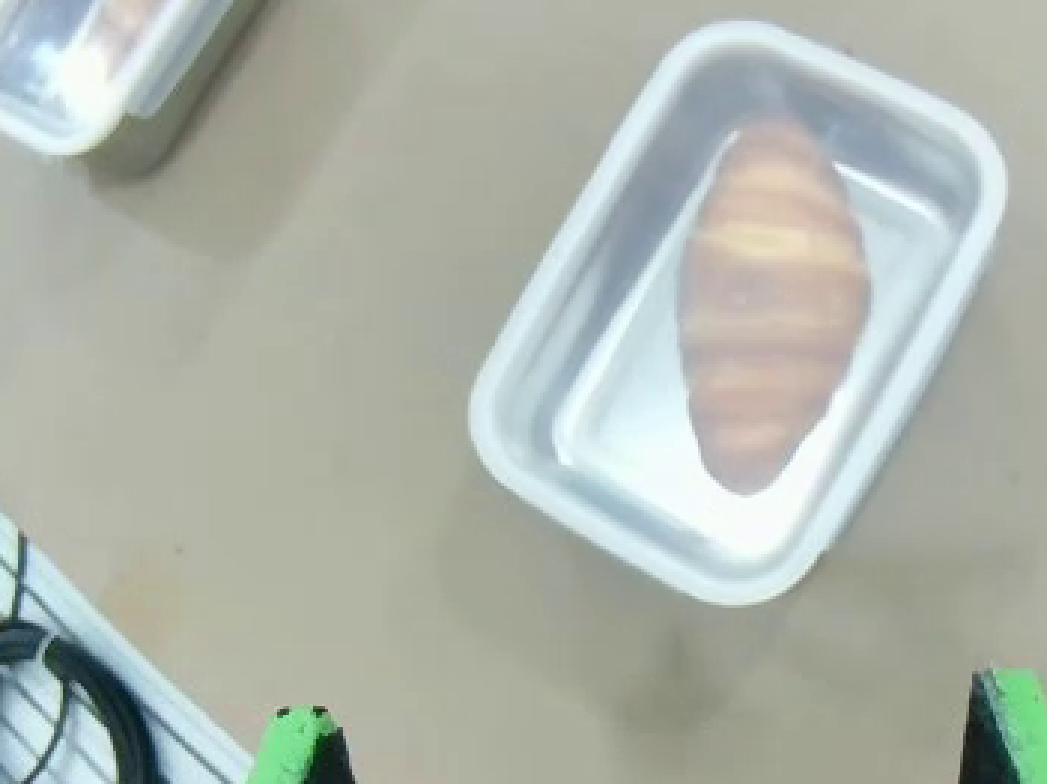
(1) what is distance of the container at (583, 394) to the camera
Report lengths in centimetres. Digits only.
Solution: 42.9
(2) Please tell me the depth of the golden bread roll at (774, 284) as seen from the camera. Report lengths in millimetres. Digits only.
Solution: 421
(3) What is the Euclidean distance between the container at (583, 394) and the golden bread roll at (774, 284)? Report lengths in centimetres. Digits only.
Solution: 8.7
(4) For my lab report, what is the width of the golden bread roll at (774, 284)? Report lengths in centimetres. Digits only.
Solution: 7.3
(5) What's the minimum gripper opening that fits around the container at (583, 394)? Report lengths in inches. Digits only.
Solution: 5.6
